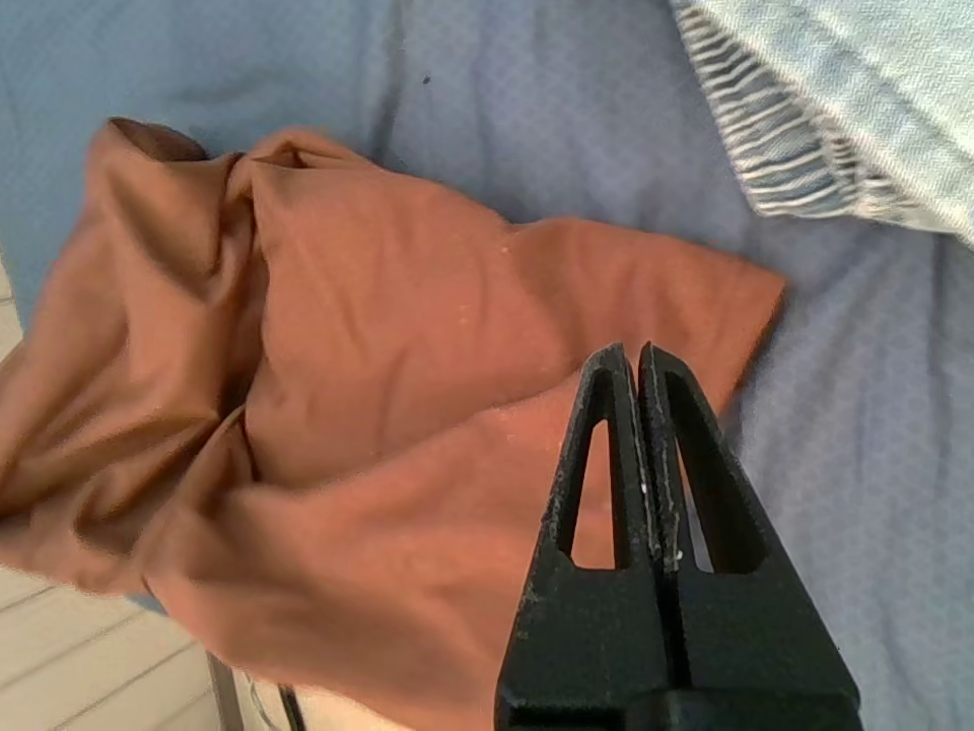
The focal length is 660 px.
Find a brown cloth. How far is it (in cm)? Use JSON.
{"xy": [256, 440], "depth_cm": 32.0}
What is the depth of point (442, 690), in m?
0.29
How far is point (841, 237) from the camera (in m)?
0.24
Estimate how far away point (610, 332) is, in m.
0.25
